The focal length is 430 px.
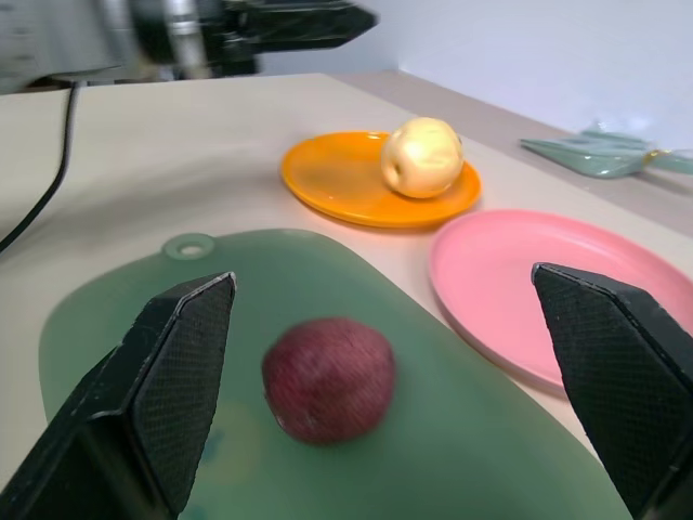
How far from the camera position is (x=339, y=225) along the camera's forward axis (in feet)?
1.219

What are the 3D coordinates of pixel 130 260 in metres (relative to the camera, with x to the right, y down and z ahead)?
(-0.152, 0.001, 0.308)

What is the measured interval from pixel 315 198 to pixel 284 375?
0.223 m

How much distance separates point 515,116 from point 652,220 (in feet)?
1.105

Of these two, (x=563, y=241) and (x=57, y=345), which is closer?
(x=57, y=345)

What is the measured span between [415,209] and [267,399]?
0.832 feet

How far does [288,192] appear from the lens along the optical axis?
1.365 ft

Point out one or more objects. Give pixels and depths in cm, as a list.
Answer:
- red fruit [327, 377]: 17.8 cm

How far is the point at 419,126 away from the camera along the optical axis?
390 millimetres

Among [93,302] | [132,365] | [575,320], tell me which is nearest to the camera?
[132,365]

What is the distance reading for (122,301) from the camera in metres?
0.271

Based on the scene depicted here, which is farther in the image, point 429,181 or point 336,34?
point 429,181

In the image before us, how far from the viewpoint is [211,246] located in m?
0.328

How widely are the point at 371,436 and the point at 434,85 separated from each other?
0.767 metres

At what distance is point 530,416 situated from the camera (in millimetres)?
226

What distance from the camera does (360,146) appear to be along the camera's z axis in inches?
19.61

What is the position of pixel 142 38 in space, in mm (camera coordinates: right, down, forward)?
(-106, -117, 226)

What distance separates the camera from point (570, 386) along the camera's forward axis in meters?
0.086
